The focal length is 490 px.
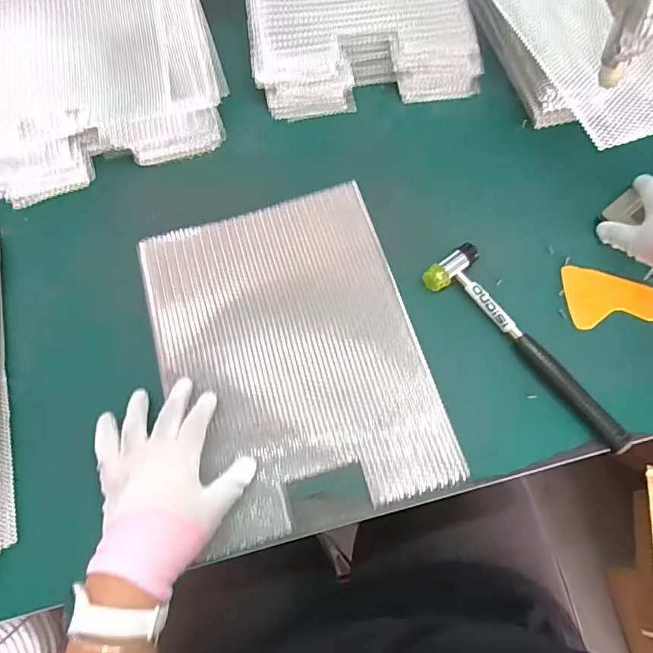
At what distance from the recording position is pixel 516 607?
1.553ft

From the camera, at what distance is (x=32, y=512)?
43.9 centimetres

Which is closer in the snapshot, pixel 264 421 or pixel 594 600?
pixel 264 421

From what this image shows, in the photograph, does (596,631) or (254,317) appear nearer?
(254,317)

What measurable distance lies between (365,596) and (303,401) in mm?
235

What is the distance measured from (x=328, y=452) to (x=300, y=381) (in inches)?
3.05

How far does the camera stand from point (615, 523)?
3.349ft

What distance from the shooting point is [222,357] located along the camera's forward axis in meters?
0.493

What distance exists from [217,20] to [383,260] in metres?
0.356

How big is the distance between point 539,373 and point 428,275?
0.143m

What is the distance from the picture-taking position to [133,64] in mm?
541

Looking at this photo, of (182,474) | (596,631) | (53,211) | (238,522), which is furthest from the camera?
(596,631)

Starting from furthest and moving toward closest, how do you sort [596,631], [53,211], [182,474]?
[596,631], [53,211], [182,474]

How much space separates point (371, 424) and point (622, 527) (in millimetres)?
854

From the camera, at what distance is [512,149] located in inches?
23.23

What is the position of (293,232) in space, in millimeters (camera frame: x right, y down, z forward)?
(-36, -103, 533)

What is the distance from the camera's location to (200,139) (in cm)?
56.0

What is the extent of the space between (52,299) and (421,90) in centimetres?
48.9

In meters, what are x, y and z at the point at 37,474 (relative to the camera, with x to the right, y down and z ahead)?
(-0.272, 0.139, 0.457)

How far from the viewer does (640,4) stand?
0.597 feet

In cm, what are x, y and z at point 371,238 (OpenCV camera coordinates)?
(4.8, -9.5, 52.0)

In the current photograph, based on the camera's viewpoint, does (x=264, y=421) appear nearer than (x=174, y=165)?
Yes

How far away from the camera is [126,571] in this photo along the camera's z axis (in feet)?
1.130
